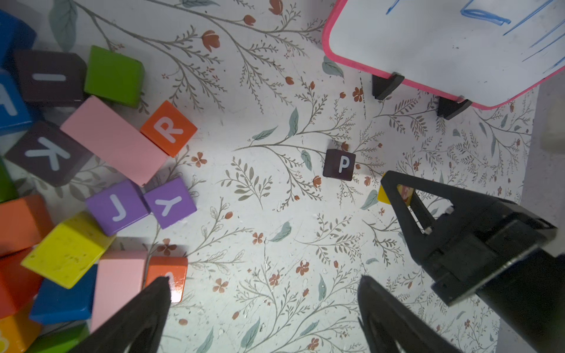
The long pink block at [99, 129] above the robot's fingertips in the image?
Yes.
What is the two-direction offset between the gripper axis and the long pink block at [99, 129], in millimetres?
Move 117 millimetres left and 53 millimetres up.
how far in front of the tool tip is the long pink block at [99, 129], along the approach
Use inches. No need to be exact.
Roughly 3 inches.
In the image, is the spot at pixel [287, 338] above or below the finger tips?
The spot at pixel [287, 338] appears below the finger tips in the image.
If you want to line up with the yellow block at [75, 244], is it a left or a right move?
My answer: left.
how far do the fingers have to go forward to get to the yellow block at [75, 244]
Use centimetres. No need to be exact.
About 3 centimetres along the axis.
